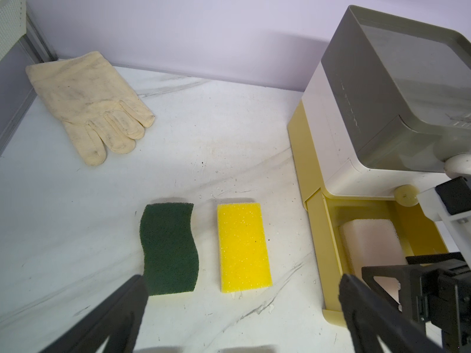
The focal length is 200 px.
In reality, the yellow sponge is 68 mm wide.
Looking at the yellow sponge and the cream glove, what sits nearer the lens is the yellow sponge.
